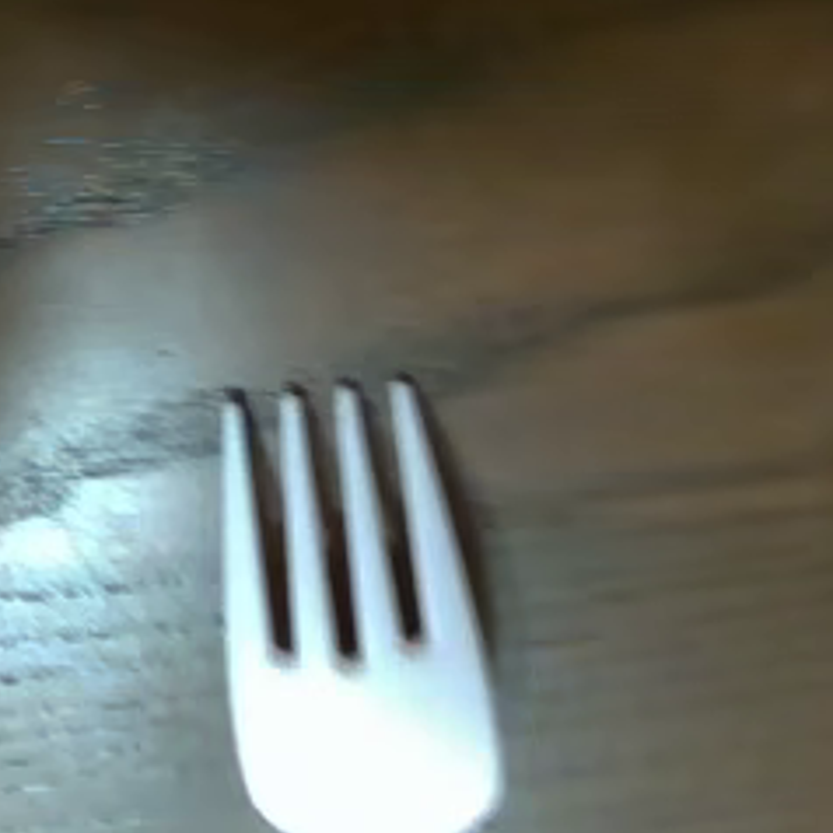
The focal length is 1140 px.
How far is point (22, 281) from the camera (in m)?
0.099
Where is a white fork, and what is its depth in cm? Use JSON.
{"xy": [369, 729], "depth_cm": 11.6}
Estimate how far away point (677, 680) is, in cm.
12.1
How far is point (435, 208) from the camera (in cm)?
9.7
